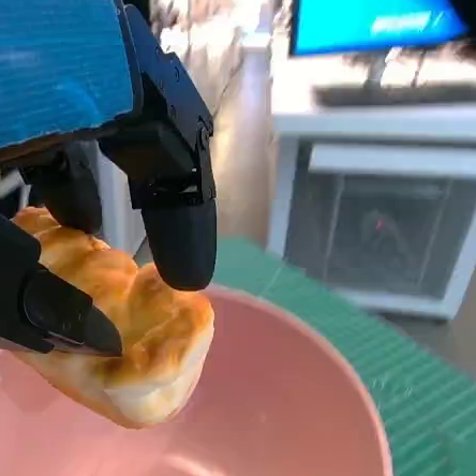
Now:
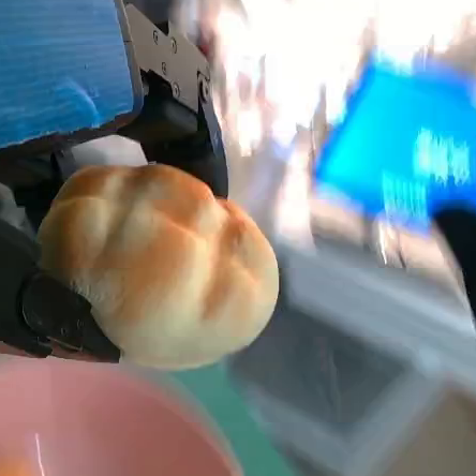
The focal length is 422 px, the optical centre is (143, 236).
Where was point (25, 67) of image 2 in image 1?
on the gripper
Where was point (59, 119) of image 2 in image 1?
on the gripper
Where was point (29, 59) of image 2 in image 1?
on the gripper
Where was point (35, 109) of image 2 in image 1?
on the gripper
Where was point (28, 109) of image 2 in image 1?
on the gripper
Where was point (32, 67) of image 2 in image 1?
on the gripper
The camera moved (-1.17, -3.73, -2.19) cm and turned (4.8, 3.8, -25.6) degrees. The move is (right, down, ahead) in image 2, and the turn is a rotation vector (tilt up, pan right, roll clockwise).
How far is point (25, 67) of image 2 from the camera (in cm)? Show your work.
Match in image 1: it moves with the camera, so can't triangulate
Depth: about 6.1 cm
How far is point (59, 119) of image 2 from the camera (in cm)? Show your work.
Match in image 1: it moves with the camera, so can't triangulate
Depth: about 6.6 cm
